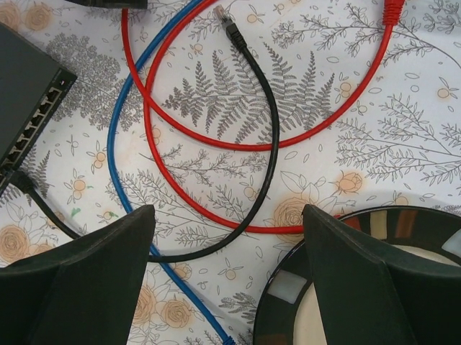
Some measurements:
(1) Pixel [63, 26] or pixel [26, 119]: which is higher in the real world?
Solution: pixel [26, 119]
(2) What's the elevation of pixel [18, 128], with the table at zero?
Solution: 25 mm
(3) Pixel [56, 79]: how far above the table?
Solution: 21 mm
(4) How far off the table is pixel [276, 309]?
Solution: 22 mm
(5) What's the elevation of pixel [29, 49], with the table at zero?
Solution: 25 mm
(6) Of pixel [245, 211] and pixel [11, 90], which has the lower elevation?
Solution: pixel [245, 211]
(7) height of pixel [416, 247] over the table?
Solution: 16 mm
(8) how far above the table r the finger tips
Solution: 108 mm
